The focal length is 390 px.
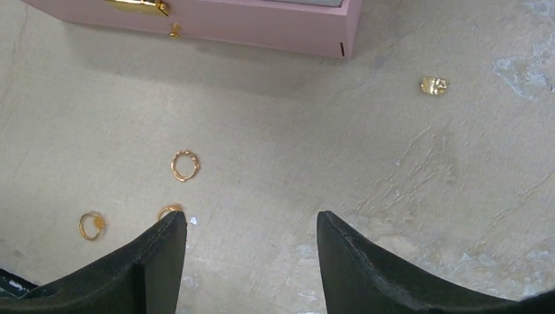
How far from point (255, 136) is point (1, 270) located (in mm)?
250

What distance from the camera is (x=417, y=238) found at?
0.806ft

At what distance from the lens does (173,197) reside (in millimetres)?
280

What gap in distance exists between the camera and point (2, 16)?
31.7 cm

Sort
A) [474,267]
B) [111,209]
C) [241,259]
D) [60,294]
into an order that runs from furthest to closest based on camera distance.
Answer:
[111,209]
[241,259]
[474,267]
[60,294]

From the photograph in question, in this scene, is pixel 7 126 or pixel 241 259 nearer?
pixel 241 259

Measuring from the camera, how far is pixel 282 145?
0.869ft

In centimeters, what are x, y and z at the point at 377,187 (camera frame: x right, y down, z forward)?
(6.3, 2.0, 25.2)

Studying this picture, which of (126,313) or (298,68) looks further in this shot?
(298,68)

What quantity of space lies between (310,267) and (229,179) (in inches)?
3.20

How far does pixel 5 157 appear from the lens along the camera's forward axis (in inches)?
12.29

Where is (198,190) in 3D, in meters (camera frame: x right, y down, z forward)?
(-0.057, 0.024, 0.276)

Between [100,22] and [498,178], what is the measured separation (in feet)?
0.938

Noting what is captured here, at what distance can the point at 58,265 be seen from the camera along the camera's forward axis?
0.299 metres

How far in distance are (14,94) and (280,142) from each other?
0.747ft

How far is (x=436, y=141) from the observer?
0.246m

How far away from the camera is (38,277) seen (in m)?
0.303

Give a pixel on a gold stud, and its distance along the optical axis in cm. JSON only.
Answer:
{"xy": [433, 85], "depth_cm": 24.7}
